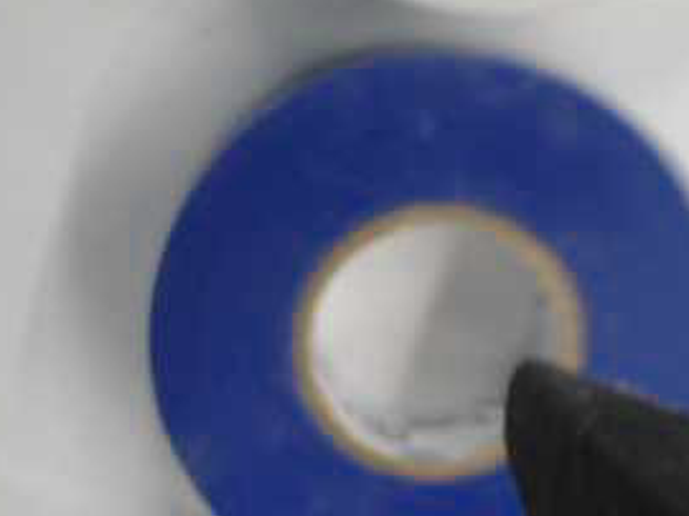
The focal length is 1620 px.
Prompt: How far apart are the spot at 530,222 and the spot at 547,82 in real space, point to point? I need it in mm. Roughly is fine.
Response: around 19 millimeters

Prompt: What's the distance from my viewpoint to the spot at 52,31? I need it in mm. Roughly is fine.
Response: around 222 millimeters

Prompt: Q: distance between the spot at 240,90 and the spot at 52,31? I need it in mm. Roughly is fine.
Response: around 27 millimeters

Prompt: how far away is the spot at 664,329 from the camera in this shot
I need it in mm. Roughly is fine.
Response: around 222 millimeters

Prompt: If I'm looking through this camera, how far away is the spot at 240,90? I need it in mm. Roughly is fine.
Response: around 225 millimeters

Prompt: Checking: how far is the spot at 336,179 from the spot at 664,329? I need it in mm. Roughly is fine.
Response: around 48 millimeters

